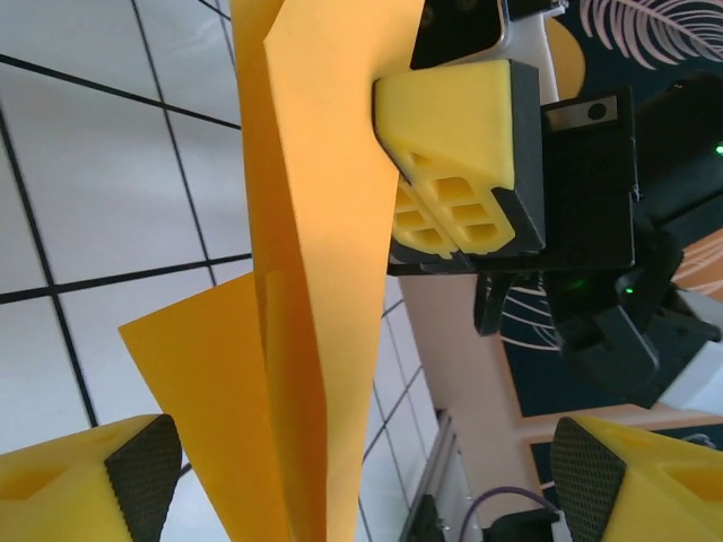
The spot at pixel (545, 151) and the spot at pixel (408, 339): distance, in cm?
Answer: Looks like 47.9 cm.
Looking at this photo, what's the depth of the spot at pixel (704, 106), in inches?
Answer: I'd estimate 7.7 in.
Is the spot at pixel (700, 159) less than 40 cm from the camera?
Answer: Yep
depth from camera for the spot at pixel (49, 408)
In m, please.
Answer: Roughly 0.170 m.
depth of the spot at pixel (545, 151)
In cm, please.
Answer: The depth is 16.3 cm.
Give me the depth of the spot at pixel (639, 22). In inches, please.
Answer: Maybe 22.9 in.
